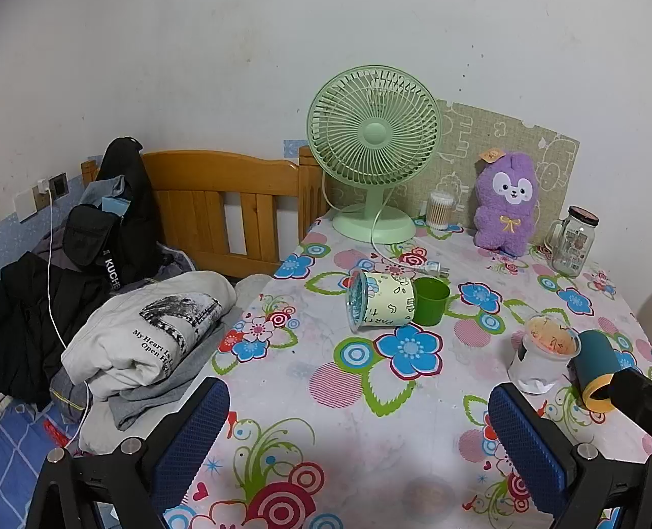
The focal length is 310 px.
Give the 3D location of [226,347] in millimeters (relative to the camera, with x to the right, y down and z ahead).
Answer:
(-120, 96, 348)

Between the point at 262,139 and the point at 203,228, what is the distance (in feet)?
1.044

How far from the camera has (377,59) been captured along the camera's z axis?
56.4cm

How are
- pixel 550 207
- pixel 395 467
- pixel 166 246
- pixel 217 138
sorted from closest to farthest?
1. pixel 395 467
2. pixel 550 207
3. pixel 217 138
4. pixel 166 246

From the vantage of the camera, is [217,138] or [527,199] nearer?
[527,199]

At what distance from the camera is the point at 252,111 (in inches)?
27.33

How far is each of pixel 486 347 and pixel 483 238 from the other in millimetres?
310

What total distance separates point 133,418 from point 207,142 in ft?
2.243

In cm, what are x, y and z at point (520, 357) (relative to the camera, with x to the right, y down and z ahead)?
(21.6, 10.2, 28.7)

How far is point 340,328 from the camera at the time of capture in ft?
1.260

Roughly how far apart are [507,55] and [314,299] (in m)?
0.635

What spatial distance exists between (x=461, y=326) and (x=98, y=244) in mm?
839

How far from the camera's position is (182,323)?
19.74 inches

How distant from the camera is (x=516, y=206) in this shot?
535mm

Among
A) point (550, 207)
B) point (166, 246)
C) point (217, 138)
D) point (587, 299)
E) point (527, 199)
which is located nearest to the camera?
point (587, 299)

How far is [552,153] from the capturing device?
1.754 ft

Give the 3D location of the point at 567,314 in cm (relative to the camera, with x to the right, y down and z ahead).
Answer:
(40.5, 7.7, 40.6)

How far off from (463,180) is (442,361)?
0.465 meters

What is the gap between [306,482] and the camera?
0.214 m

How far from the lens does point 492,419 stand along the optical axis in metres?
0.093

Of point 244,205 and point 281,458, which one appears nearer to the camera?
point 281,458

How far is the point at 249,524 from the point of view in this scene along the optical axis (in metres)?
0.177

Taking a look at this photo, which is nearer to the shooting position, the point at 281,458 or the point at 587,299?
the point at 281,458
